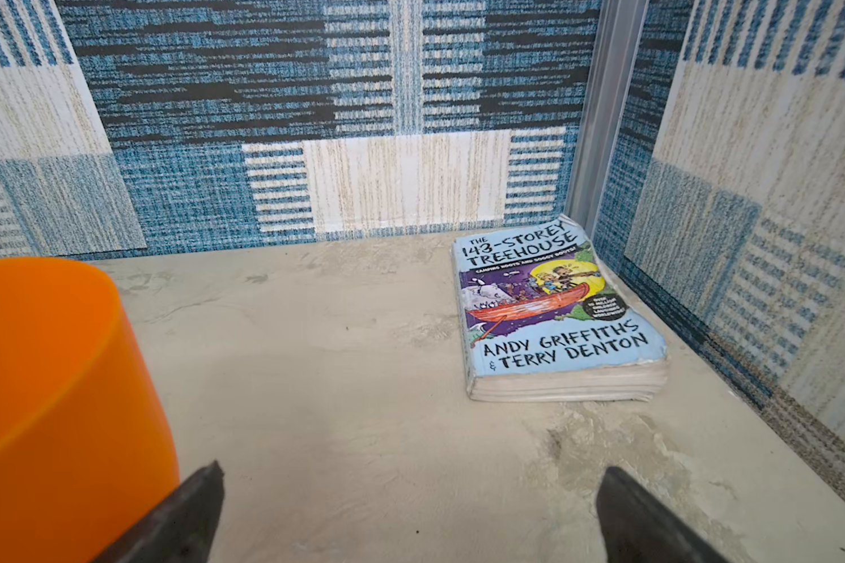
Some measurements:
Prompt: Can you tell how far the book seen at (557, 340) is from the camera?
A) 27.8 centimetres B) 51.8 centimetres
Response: A) 27.8 centimetres

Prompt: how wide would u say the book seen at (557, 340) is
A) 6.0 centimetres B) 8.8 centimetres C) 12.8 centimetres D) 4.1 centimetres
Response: C) 12.8 centimetres

